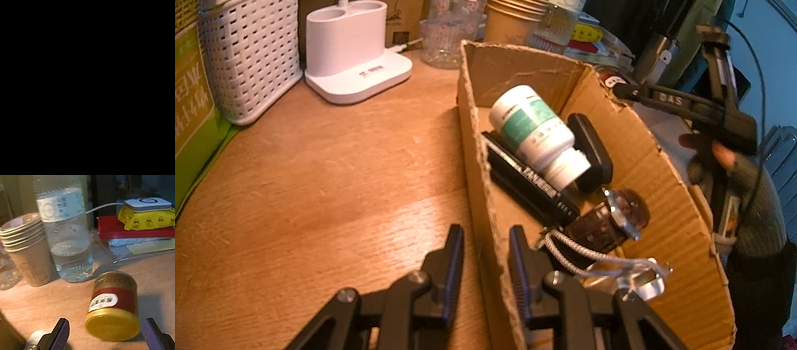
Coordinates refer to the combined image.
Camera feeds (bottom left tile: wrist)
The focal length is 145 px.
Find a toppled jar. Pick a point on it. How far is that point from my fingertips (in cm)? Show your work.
Where the fingertips would meet: at (107, 322), depth ≈ 12.9 cm
Toppled jar: at (113, 307), depth ≈ 12.6 cm
Forward = object depth − fingertip depth = 12.6 − 12.9 = -0.3 cm
Right of the fingertips ≈ 0.5 cm
Down from the fingertips ≈ -1.4 cm
Total distance = √(forward² + right² + down²) = √((-0.3)² + 0.5² + (-1.4)²) = 1.5 cm
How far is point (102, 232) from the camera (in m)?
0.291
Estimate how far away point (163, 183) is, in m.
0.410
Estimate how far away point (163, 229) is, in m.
0.290
